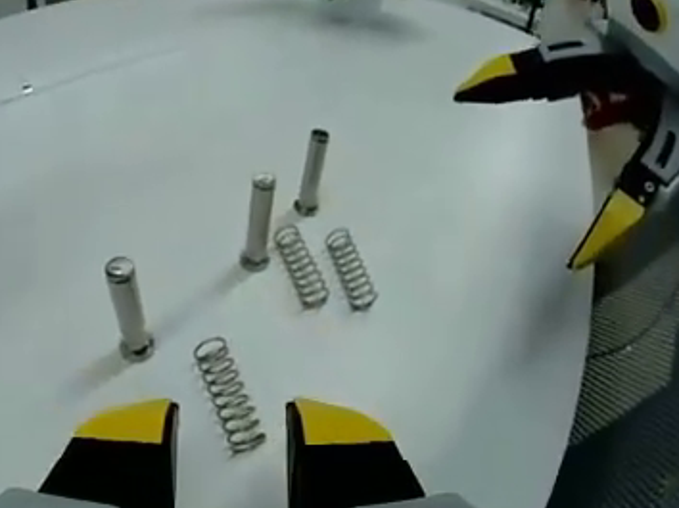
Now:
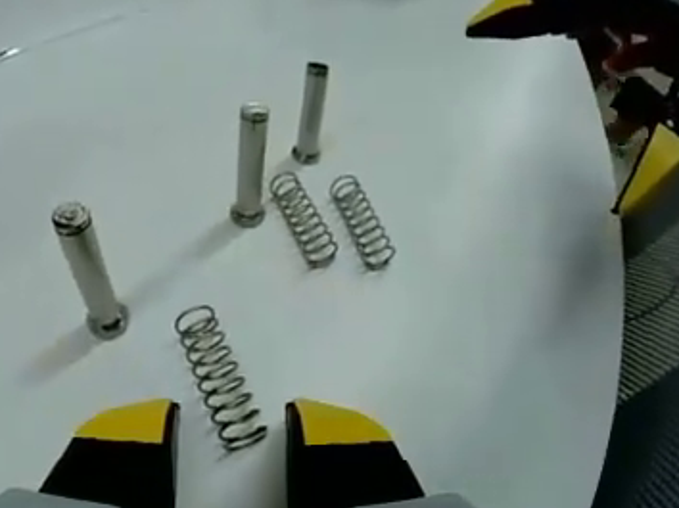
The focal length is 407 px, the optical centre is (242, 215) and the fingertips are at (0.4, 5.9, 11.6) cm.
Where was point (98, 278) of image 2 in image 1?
[135, 314]
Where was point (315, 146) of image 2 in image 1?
[314, 200]
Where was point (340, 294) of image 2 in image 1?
[330, 330]
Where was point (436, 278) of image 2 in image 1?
[413, 320]
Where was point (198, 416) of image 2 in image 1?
[211, 425]
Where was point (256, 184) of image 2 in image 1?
[262, 236]
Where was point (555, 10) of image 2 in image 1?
[537, 77]
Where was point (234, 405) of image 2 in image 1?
[241, 416]
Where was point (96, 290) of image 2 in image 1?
[131, 322]
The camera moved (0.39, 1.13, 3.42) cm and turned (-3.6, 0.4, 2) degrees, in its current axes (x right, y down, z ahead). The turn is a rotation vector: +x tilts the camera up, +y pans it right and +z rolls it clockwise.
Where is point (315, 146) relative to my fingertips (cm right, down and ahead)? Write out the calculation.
In image 1: (314, 200)
Lens distortion: small
Without the rotation = (314, 200) rotated by (3.6, -0.4, -2) degrees = (310, 172)
Disparity in y = 172 − 146 = 26 px
Pixels from centre = 172 − 215 = -43 px
Depth = (focal length × move down − pixels from centre × move ahead) / disparity = (407 × 1.13 − (-43) × 3.42) / 26 = (459.91 − (-147.06)) / 26 = 606.97 / 26 = 23.3 cm
Right of the camera = (x − centre x) × depth / focal length = (315 − 242) × 23.3 / 407 = 4.2 cm
Down from the camera = (y − centre y) × depth / focal length = (146 − 215) × 23.3 / 407 = -4.0 cm
Offset = (right, down, depth) − fingertips = (4.2, -4.0, 23.3) − (0.4, 5.9, 11.6) = (3.8, -9.9, 11.7) cm
Is that point where the fingertips would close? no
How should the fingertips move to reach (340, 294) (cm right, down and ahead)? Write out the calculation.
In image 1: (330, 330)
Lens distortion: too large to triangulate
Depth ≈ 16.7 cm
Right of the camera ≈ 4.2 cm
Down from the camera ≈ 3.4 cm
Offset = (right, down, depth) − fingertips = (4.2, 3.4, 16.7) − (0.4, 5.9, 11.6) = (3.8, -2.5, 5.1) cm
Is that point where the fingertips would close? no
